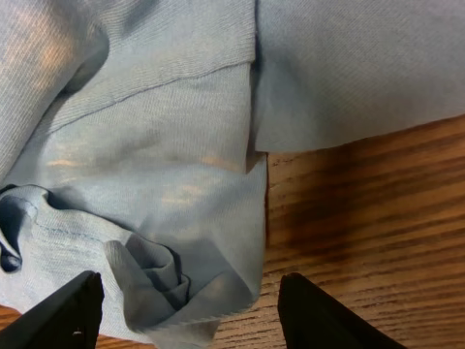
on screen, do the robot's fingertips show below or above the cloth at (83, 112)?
In the image, the robot's fingertips are below the cloth at (83, 112).
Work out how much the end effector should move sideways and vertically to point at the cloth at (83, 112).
Approximately 1.2 inches to the left and 1.9 inches up.
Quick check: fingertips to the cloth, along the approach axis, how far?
0.8 inches from the fingertips.
